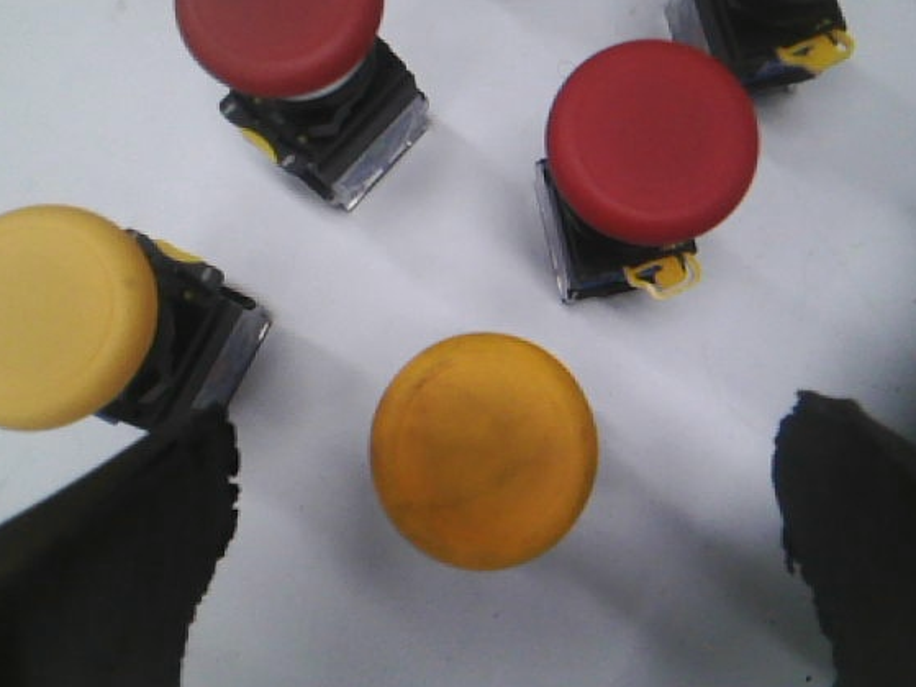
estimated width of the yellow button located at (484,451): 3.7cm.
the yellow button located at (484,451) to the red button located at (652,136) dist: 6.2cm.
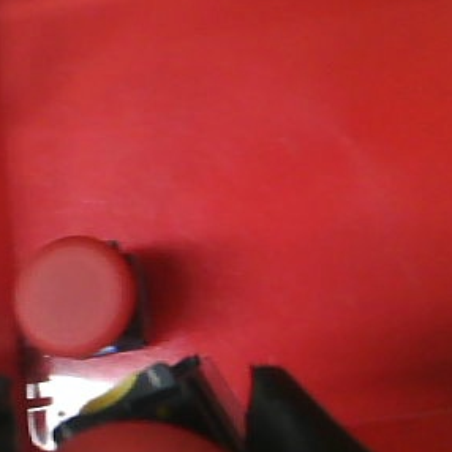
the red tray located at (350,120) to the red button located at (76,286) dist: 14.5cm.
